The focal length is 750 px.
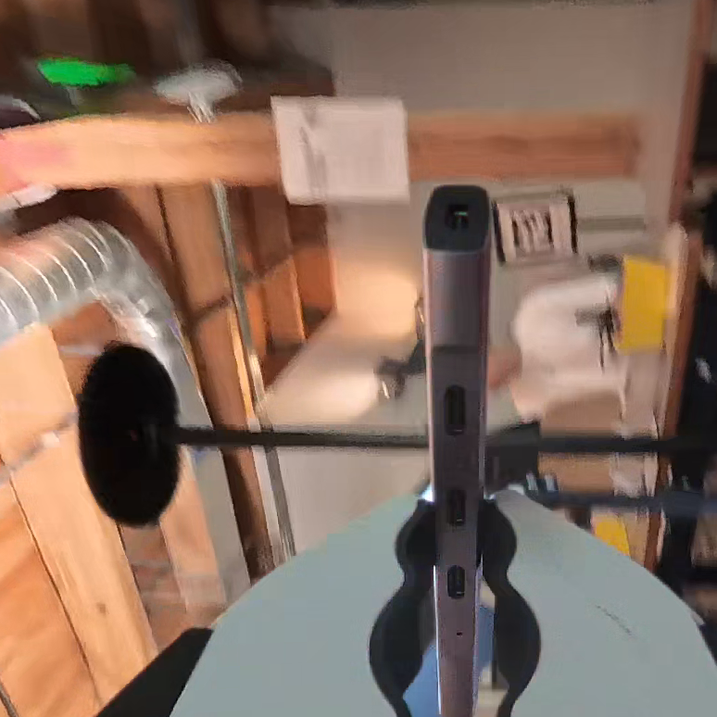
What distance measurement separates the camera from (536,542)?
0.104 metres

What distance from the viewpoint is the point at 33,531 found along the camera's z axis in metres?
3.808

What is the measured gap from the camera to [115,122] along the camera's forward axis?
297.1 centimetres

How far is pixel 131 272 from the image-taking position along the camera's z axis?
335.8cm

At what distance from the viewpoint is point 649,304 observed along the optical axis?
180.0cm
